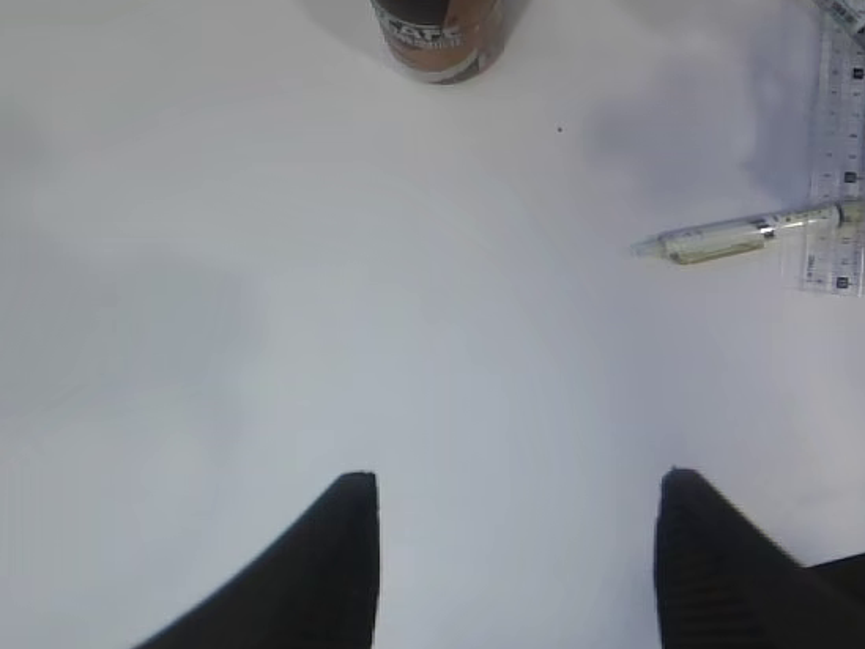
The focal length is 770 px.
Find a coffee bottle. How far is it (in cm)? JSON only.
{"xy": [438, 16], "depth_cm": 30.6}
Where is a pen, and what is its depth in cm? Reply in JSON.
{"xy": [698, 244], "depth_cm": 36.7}
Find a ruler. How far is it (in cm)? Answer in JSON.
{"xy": [835, 244], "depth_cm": 37.0}
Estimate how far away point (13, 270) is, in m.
0.376
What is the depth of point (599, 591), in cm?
36.4
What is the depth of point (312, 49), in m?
0.382
